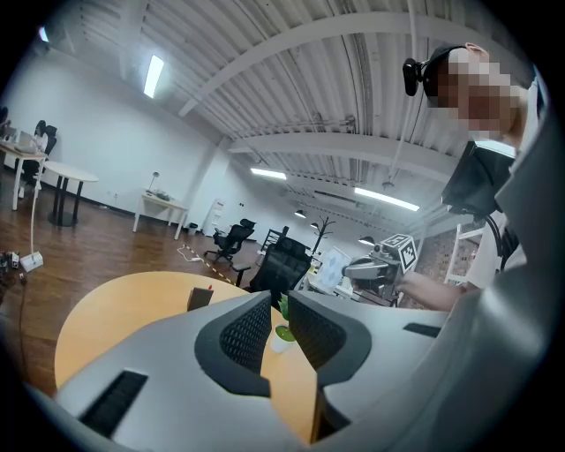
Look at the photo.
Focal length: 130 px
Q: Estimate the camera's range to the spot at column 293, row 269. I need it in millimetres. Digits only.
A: 1364
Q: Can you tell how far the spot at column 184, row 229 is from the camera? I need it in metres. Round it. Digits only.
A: 3.33
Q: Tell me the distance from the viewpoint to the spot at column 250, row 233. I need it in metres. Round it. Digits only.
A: 2.65
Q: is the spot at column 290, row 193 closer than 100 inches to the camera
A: No.
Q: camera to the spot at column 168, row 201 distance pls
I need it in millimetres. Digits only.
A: 2323
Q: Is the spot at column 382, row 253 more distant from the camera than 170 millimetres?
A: Yes.
